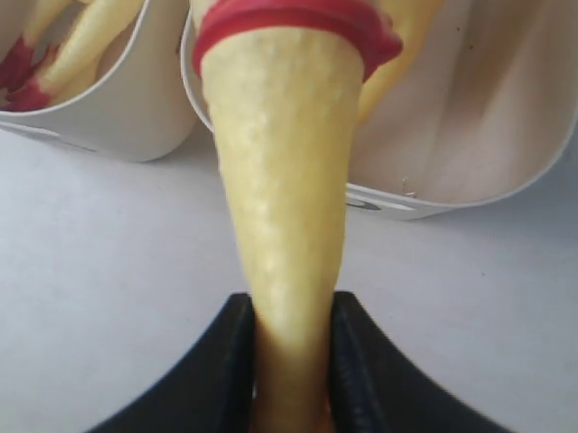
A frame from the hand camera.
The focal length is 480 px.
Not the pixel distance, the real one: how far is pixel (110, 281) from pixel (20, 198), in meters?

~0.098m

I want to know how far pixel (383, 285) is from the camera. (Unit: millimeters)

~346mm

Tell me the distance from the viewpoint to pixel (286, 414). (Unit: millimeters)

~97mm

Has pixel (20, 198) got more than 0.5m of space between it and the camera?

No

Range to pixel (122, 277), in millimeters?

~362mm

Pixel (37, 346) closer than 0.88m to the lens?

Yes

